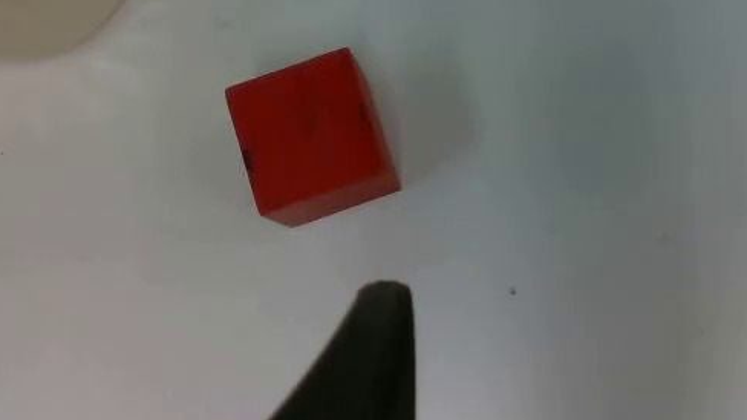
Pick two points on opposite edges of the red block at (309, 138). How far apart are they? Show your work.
Real size ≈ 6.0 cm
Endpoints: (285, 68), (335, 212)
Apparent size = sqrt((335 - 285)^2 + (212 - 68)^2) = 152 px
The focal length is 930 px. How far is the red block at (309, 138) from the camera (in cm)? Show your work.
Depth = focal length * real size / apparent size = 930 * 6.0 / 152 = 36.7 cm
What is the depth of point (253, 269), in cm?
37.9
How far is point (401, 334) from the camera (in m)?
0.102
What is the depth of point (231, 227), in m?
0.384
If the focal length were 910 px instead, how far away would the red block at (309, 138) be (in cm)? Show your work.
Depth = focal length * real size / apparent size = 910 * 6.0 / 152 = 35.9 cm
